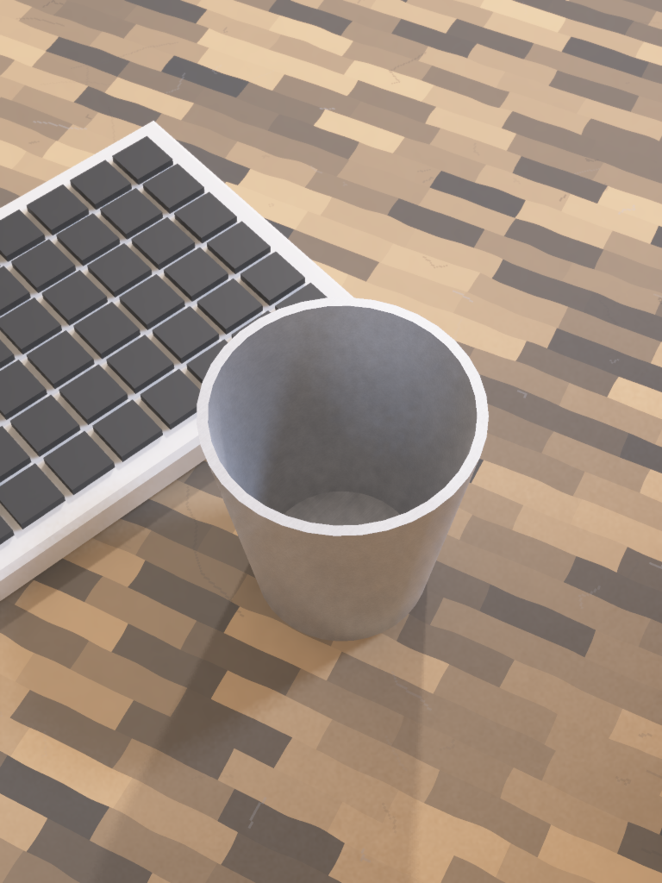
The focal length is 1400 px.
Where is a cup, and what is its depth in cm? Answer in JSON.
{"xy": [342, 456], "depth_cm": 44.0}
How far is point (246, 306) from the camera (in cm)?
47.9
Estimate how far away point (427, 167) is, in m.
0.539
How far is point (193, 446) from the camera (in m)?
0.452
